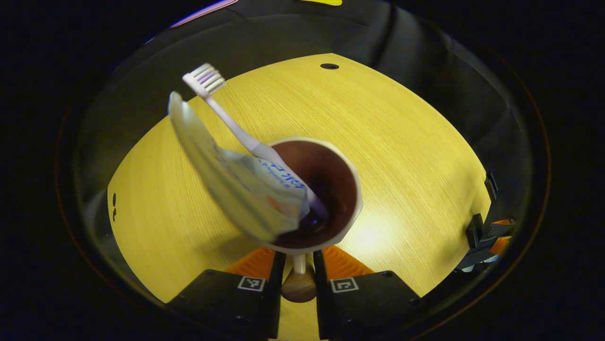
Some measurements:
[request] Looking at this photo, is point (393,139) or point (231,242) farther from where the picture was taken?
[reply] point (393,139)
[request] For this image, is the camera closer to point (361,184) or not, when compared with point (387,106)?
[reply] yes
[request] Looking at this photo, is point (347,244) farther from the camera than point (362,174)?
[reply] no
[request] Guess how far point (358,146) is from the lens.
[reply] 215 millimeters
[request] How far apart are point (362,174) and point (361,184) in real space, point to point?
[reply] 17 millimeters
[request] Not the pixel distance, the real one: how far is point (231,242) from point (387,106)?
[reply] 386 millimeters
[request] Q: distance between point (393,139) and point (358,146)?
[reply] 71 millimeters
